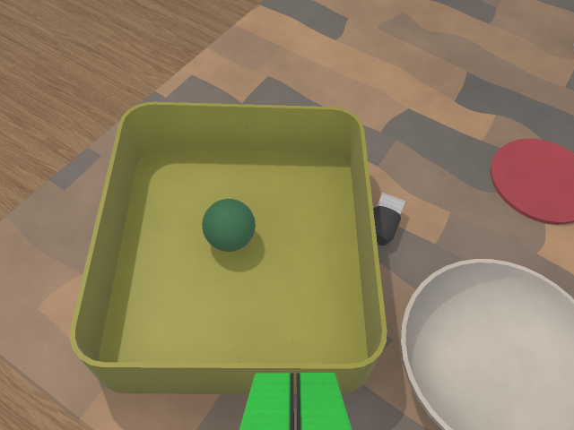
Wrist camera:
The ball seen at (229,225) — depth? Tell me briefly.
The camera is separated from the ball seen at (229,225) by 14.8 inches.
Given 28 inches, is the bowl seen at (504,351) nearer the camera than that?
yes
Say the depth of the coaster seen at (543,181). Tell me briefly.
The distance from the camera to the coaster seen at (543,181) is 18.0 inches.
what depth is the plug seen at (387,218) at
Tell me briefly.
The plug seen at (387,218) has a depth from the camera of 16.2 inches.
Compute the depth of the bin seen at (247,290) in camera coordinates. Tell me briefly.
From the viewpoint of this photo, the bin seen at (247,290) is 15.3 inches away.
